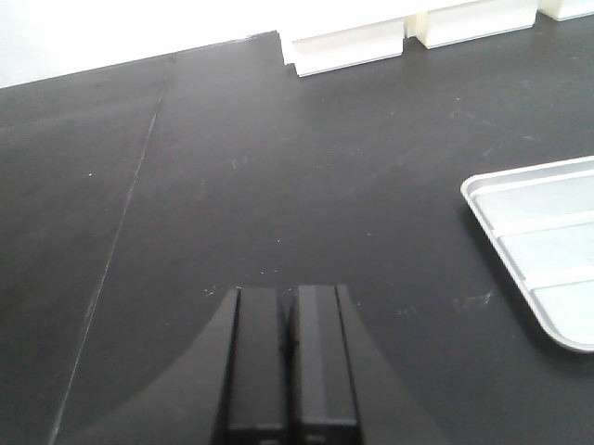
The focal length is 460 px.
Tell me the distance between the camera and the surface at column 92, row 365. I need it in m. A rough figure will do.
0.28 m

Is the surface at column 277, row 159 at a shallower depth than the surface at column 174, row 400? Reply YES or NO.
NO

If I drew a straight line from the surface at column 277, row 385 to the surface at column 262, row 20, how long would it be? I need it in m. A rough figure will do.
0.70 m

